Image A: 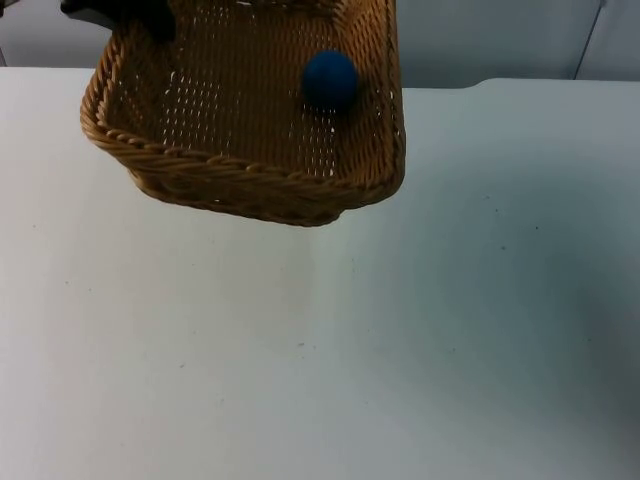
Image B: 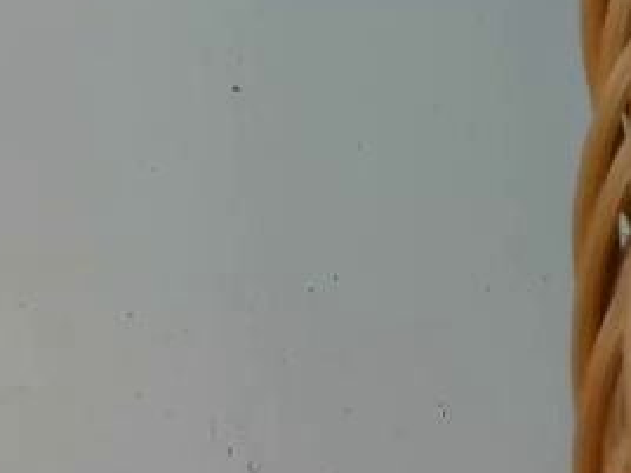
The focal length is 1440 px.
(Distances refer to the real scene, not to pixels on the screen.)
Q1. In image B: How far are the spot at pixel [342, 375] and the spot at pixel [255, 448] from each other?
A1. about 25 mm

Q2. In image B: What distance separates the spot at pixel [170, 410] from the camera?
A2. about 306 mm

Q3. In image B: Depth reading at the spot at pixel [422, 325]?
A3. about 319 mm

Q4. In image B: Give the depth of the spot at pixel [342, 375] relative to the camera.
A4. about 317 mm

